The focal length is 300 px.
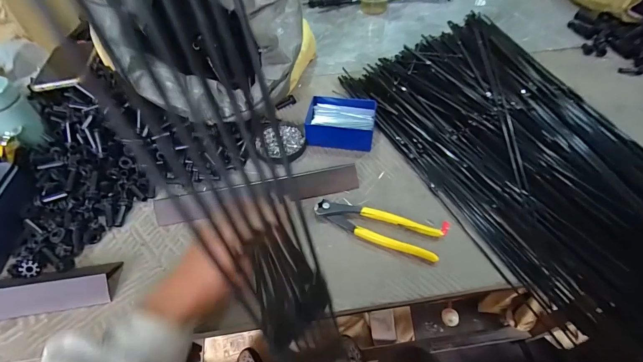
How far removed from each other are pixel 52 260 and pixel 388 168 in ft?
1.521

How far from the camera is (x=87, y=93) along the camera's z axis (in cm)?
47.8

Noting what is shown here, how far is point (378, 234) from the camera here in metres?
0.383

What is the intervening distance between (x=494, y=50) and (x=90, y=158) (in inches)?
26.30

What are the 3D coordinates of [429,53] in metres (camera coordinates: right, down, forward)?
(0.203, -0.239, 0.567)

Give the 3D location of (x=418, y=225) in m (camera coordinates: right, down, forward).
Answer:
(0.125, 0.058, 0.389)

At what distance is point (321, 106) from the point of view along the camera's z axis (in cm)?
52.0

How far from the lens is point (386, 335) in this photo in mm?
944

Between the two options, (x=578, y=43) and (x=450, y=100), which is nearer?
(x=450, y=100)

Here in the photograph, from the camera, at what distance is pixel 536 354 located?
0.907 metres

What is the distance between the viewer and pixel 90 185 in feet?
1.405

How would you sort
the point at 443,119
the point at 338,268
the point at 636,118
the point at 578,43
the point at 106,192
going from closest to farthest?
the point at 338,268 < the point at 106,192 < the point at 443,119 < the point at 636,118 < the point at 578,43

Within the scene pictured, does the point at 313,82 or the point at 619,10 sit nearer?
the point at 313,82

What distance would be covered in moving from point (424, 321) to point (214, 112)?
990mm

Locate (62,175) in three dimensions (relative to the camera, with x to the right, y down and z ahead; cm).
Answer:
(-37.2, -0.8, 43.4)

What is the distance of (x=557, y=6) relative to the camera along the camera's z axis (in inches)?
33.56

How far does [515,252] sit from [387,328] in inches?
27.55

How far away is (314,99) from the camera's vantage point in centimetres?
52.1

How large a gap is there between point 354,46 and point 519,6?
0.563m

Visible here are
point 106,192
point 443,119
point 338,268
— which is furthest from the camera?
point 443,119

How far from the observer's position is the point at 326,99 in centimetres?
51.9

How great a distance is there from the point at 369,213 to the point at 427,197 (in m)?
0.093

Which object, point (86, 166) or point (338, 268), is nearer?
point (338, 268)
